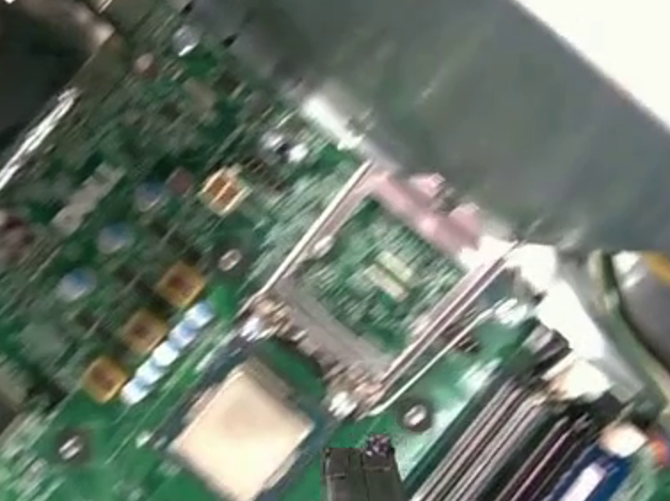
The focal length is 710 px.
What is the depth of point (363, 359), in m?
0.219
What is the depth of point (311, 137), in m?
0.223
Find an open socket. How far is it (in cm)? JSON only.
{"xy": [374, 281], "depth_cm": 22.1}
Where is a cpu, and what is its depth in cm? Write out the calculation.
Pixel: (240, 429)
Endpoints: (204, 480), (288, 386)
Size in pixels = √((288 − 204)² + (480 − 386)²) = 126 px
Actual size ≈ 3.8 cm
Distance = focal length × actual size / size in pixels = 710 × 3.8 / 126 = 21.4 cm
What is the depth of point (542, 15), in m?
0.082
